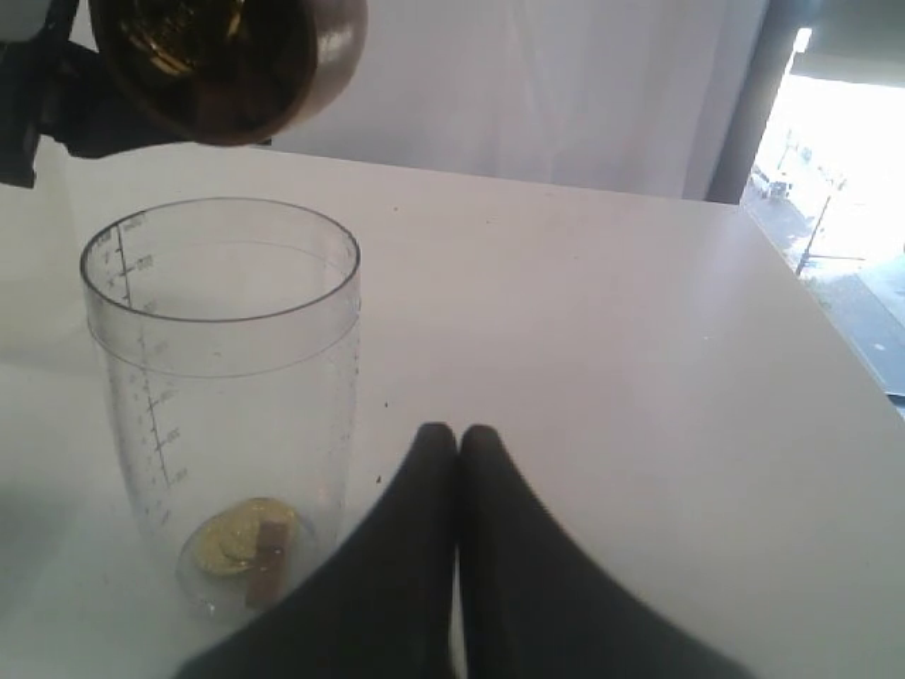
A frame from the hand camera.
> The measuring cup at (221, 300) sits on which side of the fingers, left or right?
left
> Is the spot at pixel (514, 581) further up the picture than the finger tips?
no
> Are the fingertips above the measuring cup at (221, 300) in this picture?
no
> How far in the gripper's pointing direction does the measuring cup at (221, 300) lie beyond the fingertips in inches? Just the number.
5.9
